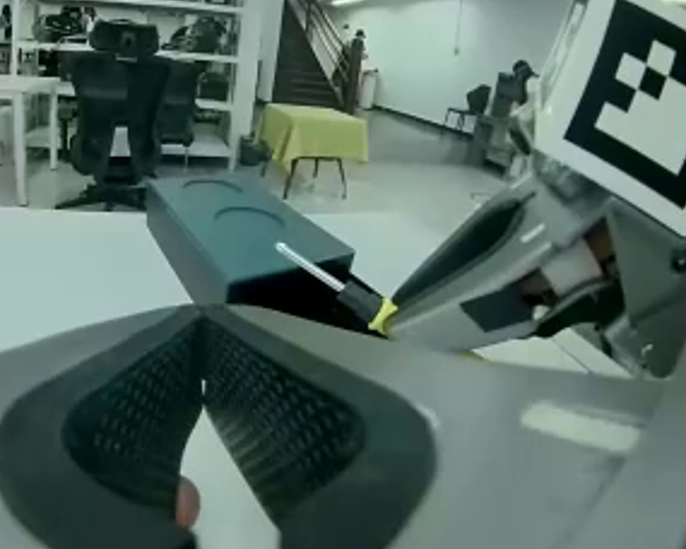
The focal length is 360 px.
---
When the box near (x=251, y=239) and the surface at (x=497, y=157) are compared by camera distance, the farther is the surface at (x=497, y=157).
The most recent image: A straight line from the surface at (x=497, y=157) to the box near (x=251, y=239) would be 5.44 meters long.
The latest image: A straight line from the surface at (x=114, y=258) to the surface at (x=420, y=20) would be 6.56 meters long.
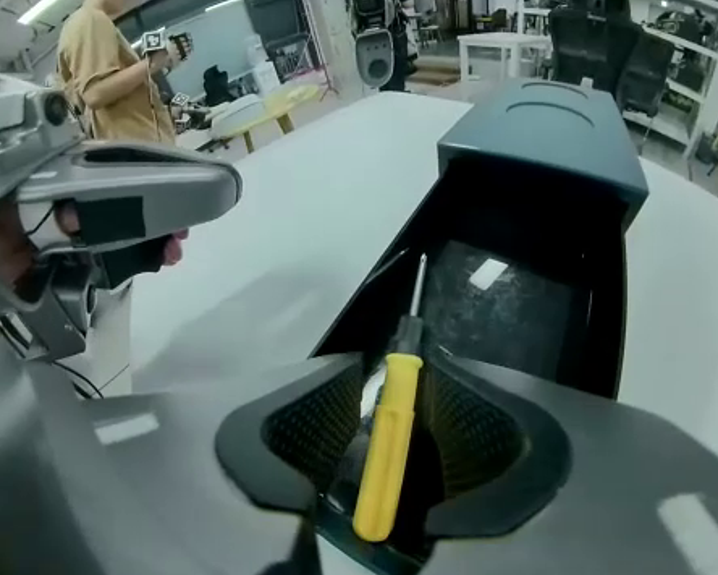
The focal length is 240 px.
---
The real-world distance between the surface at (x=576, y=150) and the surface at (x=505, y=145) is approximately 0.06 meters.
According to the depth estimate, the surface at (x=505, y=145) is 0.14 meters from the camera.
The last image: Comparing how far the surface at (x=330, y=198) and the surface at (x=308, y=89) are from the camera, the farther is the surface at (x=308, y=89).
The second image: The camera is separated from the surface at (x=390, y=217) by 0.23 meters.
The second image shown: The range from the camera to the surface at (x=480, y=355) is 0.15 meters.
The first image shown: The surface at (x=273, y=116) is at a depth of 2.71 meters.
